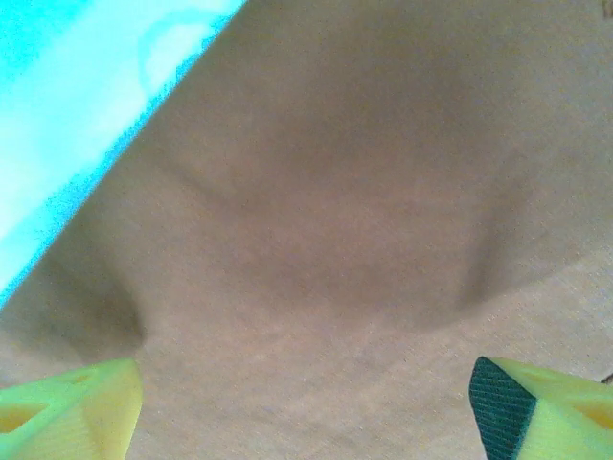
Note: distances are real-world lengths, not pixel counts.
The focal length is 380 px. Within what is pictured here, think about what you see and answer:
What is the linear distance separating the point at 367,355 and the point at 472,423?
5.1cm

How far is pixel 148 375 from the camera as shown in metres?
0.110

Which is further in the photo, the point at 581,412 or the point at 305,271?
the point at 305,271

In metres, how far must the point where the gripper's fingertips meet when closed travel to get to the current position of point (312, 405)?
0.032

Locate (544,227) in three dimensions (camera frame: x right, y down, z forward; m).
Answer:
(0.064, -0.002, 0.101)

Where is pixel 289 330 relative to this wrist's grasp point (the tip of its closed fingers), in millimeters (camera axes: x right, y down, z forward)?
(-5, -8, 14)

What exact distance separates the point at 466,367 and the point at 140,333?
99 millimetres

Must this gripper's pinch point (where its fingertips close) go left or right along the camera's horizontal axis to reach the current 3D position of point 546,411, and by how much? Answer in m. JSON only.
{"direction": "right", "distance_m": 0.042}

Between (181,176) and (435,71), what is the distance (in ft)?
0.205

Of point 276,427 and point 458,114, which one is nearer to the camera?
point 458,114

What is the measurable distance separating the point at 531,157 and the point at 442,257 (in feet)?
0.108

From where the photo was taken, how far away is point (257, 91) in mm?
82

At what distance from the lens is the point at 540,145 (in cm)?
9.2

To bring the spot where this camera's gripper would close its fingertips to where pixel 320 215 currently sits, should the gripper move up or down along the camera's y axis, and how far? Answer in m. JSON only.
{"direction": "up", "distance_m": 0.040}

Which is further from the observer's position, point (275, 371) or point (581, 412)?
point (275, 371)

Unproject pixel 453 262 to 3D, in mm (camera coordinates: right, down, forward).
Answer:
(40, 8, 103)

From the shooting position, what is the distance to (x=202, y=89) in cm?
8.1

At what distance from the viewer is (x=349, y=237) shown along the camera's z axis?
0.097 m

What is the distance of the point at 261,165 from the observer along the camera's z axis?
0.291 feet

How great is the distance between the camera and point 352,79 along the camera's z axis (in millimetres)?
83

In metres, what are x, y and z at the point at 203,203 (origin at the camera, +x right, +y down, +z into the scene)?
(-0.025, -0.007, 0.091)

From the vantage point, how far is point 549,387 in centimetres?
7.3

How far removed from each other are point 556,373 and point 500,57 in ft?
0.230

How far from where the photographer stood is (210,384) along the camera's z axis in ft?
0.370

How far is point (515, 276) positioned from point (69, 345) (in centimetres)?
12.7
